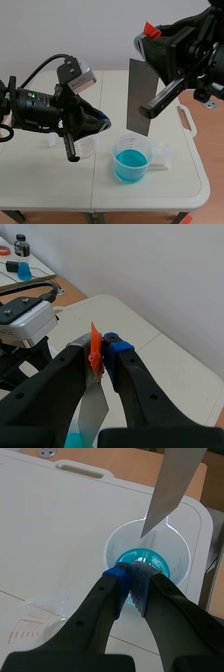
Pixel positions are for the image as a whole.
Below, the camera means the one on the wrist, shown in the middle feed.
Operator: What distance is the tape roll located at 1,249 from the camera at?
(A) 112.6 cm
(B) 51.9 cm
Robot: A
Operator: What distance is point 165,264 from the camera at?
(A) 64.9 cm
(B) 33.9 cm
(C) 124.2 cm
(D) 237.7 cm
Robot: A
Operator: What distance is point 43,292 from the camera at?
(A) 98.7 cm
(B) 207.5 cm
Robot: A
Operator: What distance is point 110,316 from the camera at?
(A) 37.6 cm
(B) 62.9 cm
Robot: B
Operator: What distance is point 206,264 from the camera at?
(A) 55.8 cm
(B) 82.7 cm
Robot: A
Operator: What distance is point 108,332 from the camera at?
(A) 57.3 cm
(B) 34.8 cm
Robot: A
Operator: What's the range from the camera to point 21,254?
(A) 188.3 cm
(B) 90.1 cm
Robot: B
